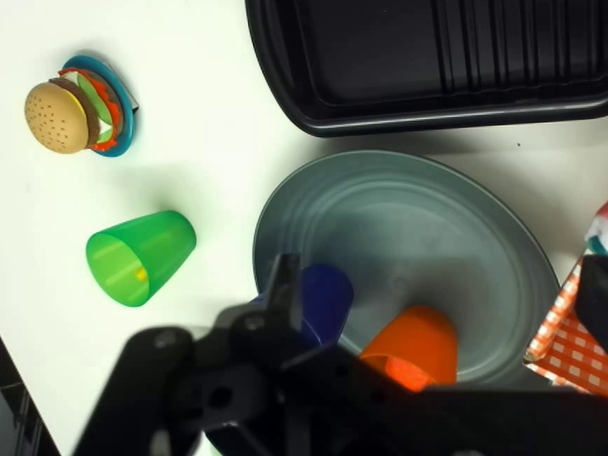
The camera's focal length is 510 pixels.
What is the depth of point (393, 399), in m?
0.085
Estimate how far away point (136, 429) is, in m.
0.084
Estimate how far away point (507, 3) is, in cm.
30.9
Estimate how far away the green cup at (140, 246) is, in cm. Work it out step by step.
Real size ≈ 10.0 cm
Opposite edges: (101, 286), (176, 211)
Size in the image = √((176 - 101)² + (286 - 211)²) = 106 px
Distance from the camera = focal length × real size / size in the image = 510 × 10.0 / 106 = 48.1 cm
